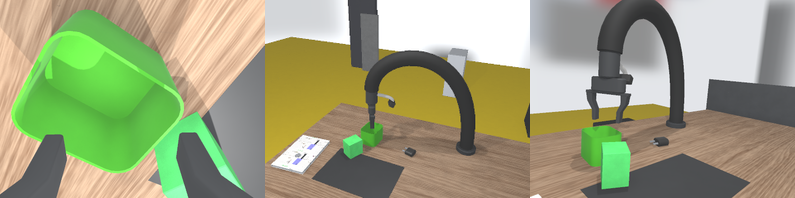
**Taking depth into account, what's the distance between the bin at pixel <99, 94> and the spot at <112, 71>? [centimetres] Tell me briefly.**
That's roughly 2.7 centimeters.

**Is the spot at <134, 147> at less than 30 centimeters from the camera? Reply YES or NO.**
YES

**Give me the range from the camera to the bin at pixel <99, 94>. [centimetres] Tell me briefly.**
21.8 centimeters.

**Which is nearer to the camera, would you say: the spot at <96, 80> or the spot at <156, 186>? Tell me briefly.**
Should be the spot at <96, 80>.

